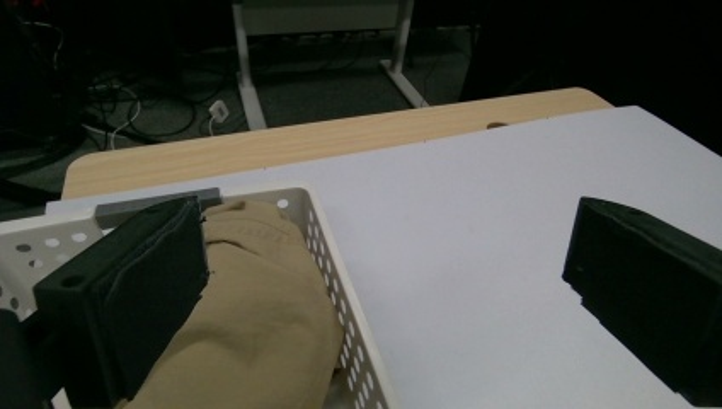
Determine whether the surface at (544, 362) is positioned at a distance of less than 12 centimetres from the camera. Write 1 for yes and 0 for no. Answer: 0
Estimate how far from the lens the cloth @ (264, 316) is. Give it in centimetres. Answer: roughly 18.9 centimetres
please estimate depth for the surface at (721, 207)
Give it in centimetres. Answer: roughly 43.6 centimetres
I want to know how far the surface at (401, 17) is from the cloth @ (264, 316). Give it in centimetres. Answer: roughly 171.9 centimetres
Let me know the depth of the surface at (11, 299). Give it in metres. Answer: roughly 0.234 metres
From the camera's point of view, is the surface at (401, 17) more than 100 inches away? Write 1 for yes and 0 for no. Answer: 0
